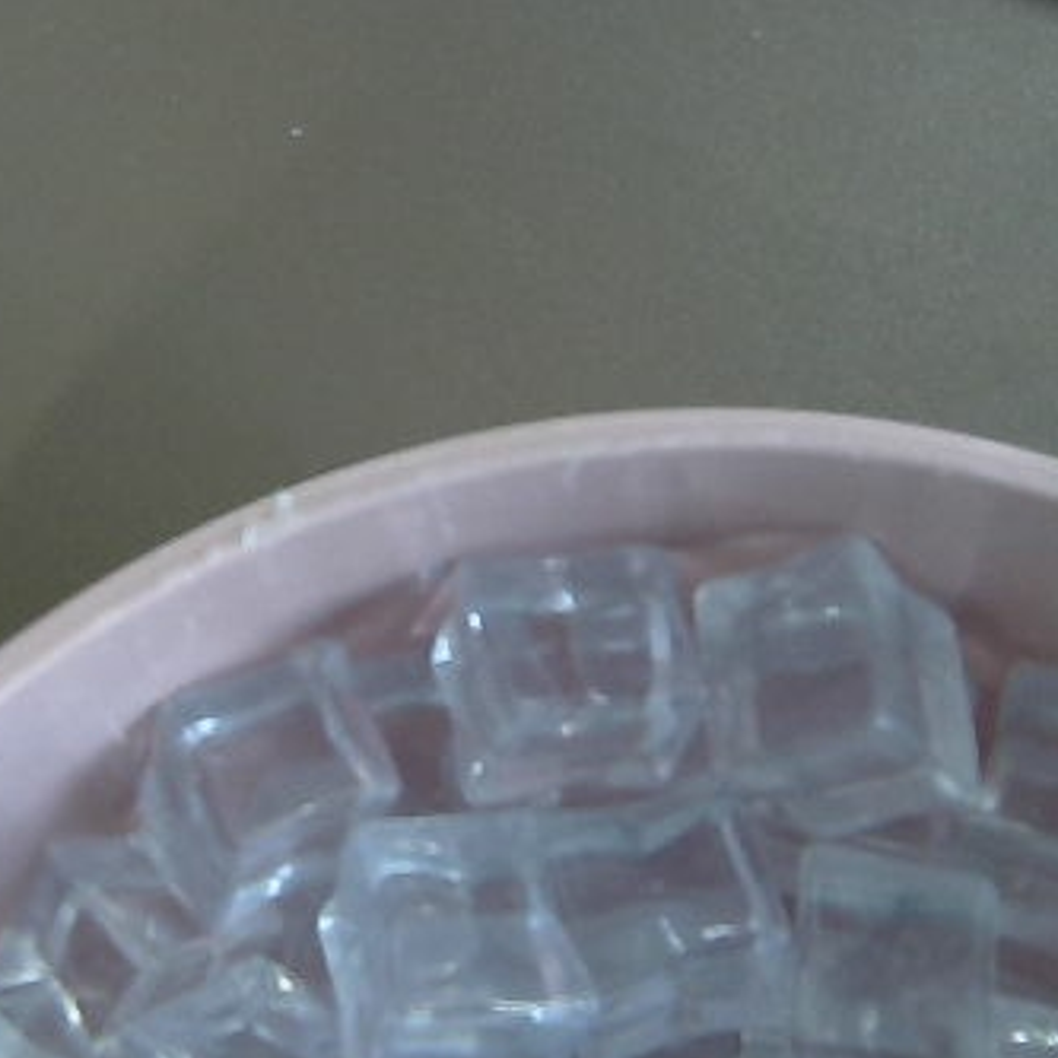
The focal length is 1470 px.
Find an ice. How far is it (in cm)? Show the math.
Pixel: (560, 656)
Edges: (441, 686), (694, 661)
Size in pixels = sqrt((694 - 441)^2 + (686 - 661)^2) = 254 px
Physical size: about 2.6 cm
Distance = focal length * physical size / size in pixels = 1470 * 2.6 / 254 = 15.0 cm
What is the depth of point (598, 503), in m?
0.14
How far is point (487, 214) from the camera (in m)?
0.23
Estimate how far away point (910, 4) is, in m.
0.24
